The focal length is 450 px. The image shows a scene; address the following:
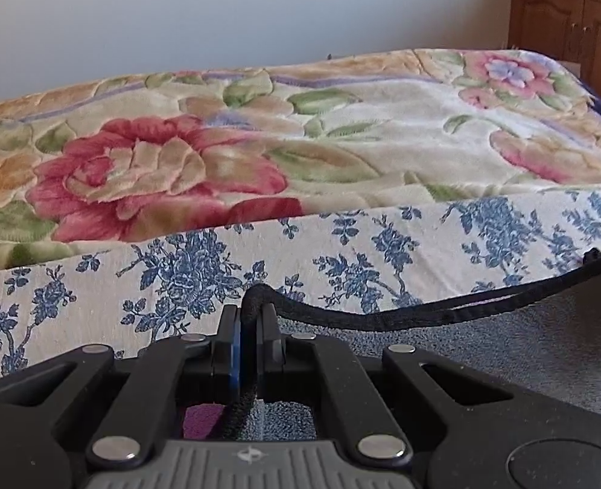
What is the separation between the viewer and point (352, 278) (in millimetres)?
280

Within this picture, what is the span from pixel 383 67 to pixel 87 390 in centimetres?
71.4

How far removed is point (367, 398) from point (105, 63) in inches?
57.78

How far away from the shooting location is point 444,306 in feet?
0.817

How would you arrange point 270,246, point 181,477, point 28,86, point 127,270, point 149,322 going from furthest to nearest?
point 28,86
point 270,246
point 127,270
point 149,322
point 181,477

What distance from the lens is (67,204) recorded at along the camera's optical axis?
1.244ft

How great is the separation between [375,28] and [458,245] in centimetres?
134.0

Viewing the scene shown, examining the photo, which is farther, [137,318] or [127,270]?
[127,270]

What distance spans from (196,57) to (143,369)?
4.665 ft

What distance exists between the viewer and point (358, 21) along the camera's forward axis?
4.554ft

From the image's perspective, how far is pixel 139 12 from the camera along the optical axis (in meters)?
1.198

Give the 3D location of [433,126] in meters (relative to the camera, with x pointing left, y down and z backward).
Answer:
(-0.171, -0.147, -0.540)

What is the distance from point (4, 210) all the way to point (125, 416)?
0.398 metres

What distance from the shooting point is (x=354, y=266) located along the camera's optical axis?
0.290 m

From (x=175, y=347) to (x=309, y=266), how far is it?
195 millimetres

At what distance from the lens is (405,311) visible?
9.51 inches

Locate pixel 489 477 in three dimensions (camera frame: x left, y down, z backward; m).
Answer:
(-0.028, 0.034, -0.055)

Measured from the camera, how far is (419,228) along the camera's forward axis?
12.56 inches

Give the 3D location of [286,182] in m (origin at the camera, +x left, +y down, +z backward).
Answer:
(0.013, -0.059, -0.429)

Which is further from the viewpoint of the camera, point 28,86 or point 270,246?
point 28,86

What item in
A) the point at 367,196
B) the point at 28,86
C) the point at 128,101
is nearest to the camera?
the point at 367,196

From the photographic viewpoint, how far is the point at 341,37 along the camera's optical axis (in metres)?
1.408

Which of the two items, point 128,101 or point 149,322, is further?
point 128,101
